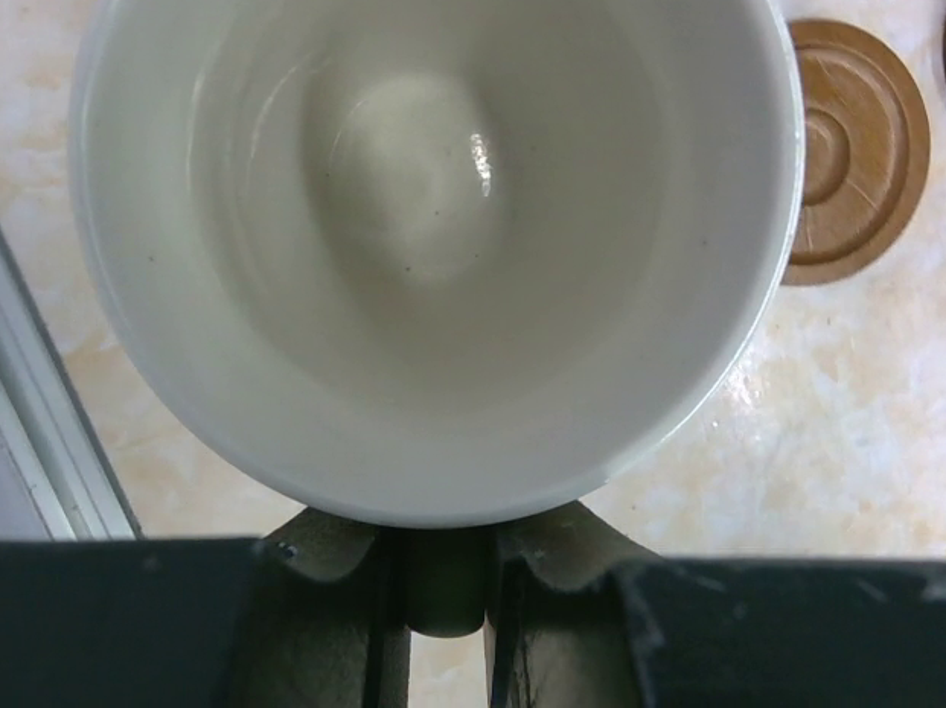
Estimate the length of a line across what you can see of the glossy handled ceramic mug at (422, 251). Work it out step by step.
True size ≈ 8.4 cm
Opposite edges: (87, 251), (788, 251)
Apparent size = 788 − 87 = 701 px
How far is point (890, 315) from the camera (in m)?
0.298
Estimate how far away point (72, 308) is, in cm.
25.7
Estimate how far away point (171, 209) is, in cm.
8.8
